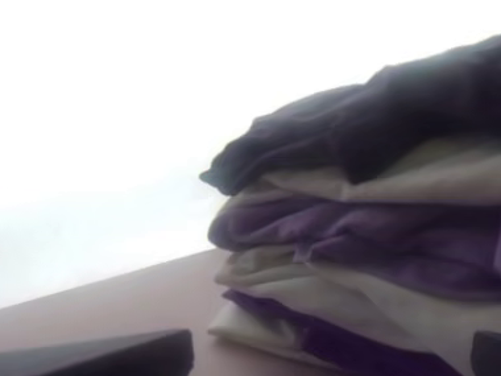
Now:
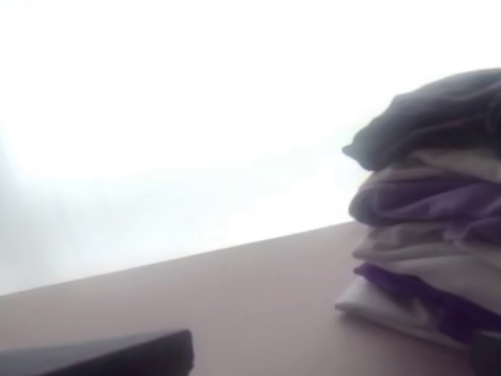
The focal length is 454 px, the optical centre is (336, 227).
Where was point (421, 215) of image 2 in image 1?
[272, 238]
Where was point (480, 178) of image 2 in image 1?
[326, 198]
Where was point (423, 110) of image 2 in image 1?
[273, 132]
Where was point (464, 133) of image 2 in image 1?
[311, 154]
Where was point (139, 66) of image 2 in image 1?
[22, 96]
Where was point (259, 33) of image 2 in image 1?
[136, 59]
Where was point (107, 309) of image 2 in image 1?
[0, 346]
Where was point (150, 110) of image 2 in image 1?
[34, 140]
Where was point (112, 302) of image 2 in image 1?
[5, 339]
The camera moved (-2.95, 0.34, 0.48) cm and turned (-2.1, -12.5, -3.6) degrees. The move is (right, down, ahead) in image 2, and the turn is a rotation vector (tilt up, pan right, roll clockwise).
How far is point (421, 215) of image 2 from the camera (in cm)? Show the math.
Match in image 1: (272, 238)
Lens distortion: small
With the camera's turn undone = (272, 238) rotated by (2.1, 12.5, 3.6) degrees = (371, 220)
Parallax in x = 371 − 421 = -50 px
Pixels from centre = 371 − 336 = 35 px
Depth = (focal length × move right − pixels from centre × move ahead) / parallax = (454 × (-2.95) − 35 × 0.48) / (-50) = (-1339.3 − 16.8) / (-50) = -1356.1 / (-50) = 27.1 cm
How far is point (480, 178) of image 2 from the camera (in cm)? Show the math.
Match in image 1: (326, 198)
Lens distortion: too large to triangulate
Depth by eye ≈ 24.5 cm
